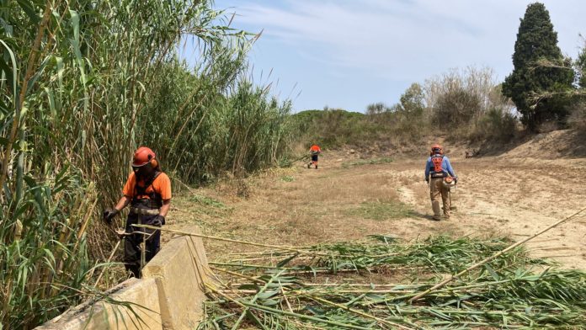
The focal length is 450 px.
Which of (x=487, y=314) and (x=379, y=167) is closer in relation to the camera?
(x=487, y=314)

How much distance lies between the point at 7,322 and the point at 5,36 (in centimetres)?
166

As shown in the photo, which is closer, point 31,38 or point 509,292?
point 31,38

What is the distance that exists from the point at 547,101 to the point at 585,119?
3.01 metres

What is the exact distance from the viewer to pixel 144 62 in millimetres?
5711

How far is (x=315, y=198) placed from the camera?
11992 millimetres

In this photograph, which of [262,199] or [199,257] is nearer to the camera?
[199,257]

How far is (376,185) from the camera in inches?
566

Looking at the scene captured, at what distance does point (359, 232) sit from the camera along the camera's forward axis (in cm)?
771

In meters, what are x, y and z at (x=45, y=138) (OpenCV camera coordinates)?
(-1.77, -0.19, 3.20)

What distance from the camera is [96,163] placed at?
479 cm

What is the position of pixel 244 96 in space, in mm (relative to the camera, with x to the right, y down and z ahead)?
(-1530, -2169, 14188)

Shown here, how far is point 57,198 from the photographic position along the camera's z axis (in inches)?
119

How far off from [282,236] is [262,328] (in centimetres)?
392

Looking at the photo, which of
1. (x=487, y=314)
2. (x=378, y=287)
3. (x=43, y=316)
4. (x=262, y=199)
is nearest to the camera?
(x=43, y=316)

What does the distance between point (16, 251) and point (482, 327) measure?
3421 millimetres

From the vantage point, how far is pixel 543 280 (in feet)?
13.5

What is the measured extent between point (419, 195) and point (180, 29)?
323 inches

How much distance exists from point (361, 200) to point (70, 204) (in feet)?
29.1

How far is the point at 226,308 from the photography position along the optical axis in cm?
398

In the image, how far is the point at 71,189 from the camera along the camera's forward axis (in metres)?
3.45

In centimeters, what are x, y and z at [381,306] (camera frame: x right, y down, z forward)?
(77, 123, 390)

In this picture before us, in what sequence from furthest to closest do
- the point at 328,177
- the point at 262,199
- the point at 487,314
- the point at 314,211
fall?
the point at 328,177 → the point at 262,199 → the point at 314,211 → the point at 487,314
